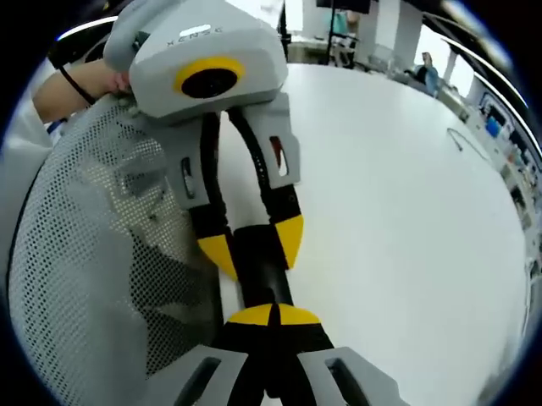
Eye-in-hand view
Prompt: If you measured straight from the white table seen at [398, 194] to the remote seen at [262, 271] with a ruler, what would you get?
Response: 18.8 cm.

Prompt: Distance between pixel [239, 128] and pixel [342, 105] please
Response: 30.0 cm.

Prompt: Is the white table seen at [398, 194] more than 10 cm from where the picture was taken? True or false?
Response: True.

Prompt: Quick one: depth of pixel [239, 128]?
Response: 10.3 cm.

Prompt: What depth does the camera see the remote seen at [262, 271] at?
Response: 13.0 cm.

